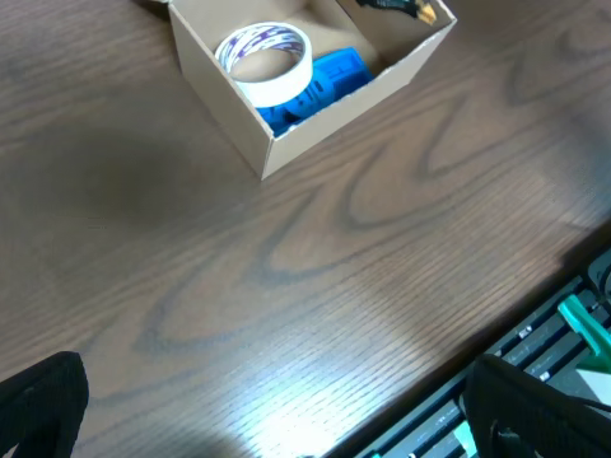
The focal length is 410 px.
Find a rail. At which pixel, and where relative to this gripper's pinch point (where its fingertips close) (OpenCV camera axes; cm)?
(600, 317), offset (28.2, 4.8, 30.8)

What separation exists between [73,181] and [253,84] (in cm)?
18.6

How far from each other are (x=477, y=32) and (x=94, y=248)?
459 millimetres

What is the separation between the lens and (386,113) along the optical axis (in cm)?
42.8

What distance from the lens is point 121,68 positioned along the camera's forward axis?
39.0cm

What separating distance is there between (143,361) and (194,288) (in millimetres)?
75

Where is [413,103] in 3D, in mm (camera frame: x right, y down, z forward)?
(110, -130, 436)

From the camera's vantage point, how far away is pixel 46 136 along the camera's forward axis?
36.4 cm

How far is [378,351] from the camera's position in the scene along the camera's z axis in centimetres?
37.7

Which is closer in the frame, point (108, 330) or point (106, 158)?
point (108, 330)

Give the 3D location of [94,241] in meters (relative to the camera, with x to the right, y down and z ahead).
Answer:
(-0.187, 0.011, 0.353)

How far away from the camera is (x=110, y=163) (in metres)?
0.370

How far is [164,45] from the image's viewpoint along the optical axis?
40.3 cm

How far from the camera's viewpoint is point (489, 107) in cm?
45.1

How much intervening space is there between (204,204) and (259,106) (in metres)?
0.103

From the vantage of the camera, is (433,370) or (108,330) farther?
(433,370)

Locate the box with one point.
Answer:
(243,121)

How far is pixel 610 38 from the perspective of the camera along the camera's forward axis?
497mm
